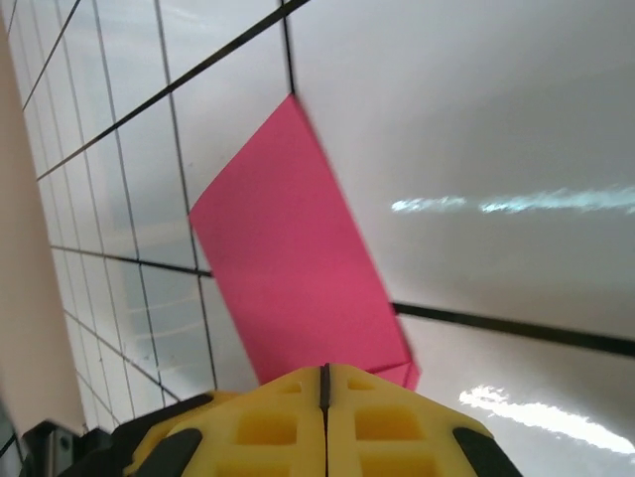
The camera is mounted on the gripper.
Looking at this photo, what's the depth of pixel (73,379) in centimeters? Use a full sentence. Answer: From where the picture was taken, pixel (73,379) is about 64.2 centimetres away.
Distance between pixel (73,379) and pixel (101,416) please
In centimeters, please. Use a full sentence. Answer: Pixel (101,416) lies at a distance from pixel (73,379) of about 15.5 centimetres.
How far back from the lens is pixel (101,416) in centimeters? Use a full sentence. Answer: The distance between the camera and pixel (101,416) comes out to 53.1 centimetres.
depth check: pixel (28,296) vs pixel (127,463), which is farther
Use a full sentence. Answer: Looking at pixel (28,296) and pixel (127,463), the one further back is pixel (28,296).
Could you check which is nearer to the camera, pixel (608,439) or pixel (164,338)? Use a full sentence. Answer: Comparing pixel (608,439) with pixel (164,338), the nearer to the camera is pixel (608,439).
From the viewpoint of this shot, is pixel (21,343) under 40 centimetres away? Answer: No
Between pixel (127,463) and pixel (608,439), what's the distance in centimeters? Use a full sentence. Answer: Taking depth into account, pixel (127,463) and pixel (608,439) are 15.0 centimetres apart.
